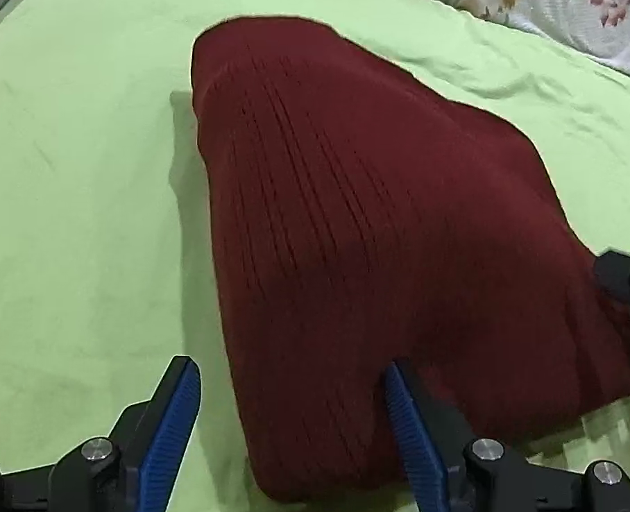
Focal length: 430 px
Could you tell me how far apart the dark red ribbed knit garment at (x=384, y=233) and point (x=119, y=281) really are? 0.123m
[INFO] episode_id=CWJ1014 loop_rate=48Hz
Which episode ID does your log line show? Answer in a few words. CWJ1014
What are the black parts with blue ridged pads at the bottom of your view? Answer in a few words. Gripper fingers
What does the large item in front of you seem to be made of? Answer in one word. Fabric
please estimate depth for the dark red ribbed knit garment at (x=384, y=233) 0.143m
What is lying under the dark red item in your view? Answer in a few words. A light green sheet
